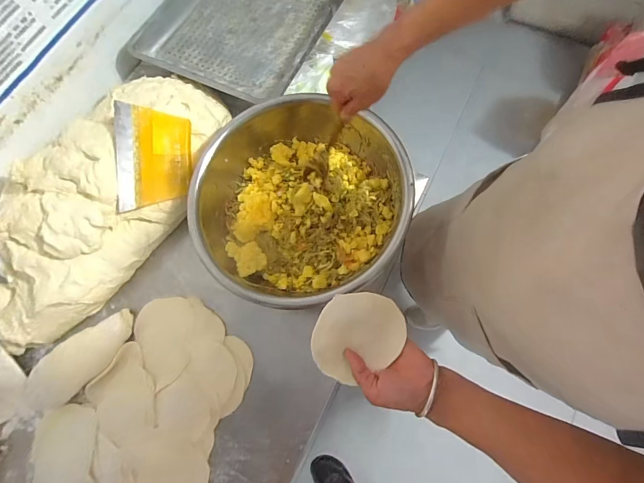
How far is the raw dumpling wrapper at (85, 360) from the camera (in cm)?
60.0
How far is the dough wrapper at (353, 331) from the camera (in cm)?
40.6
